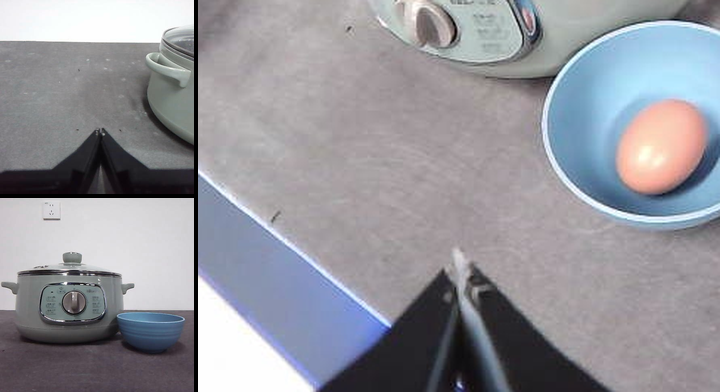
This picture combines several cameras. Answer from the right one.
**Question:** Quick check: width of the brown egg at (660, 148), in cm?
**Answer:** About 4.2 centimetres, judging by the image.

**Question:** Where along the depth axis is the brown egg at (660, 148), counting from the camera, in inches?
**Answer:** Roughly 14.0 inches from the viewpoint.

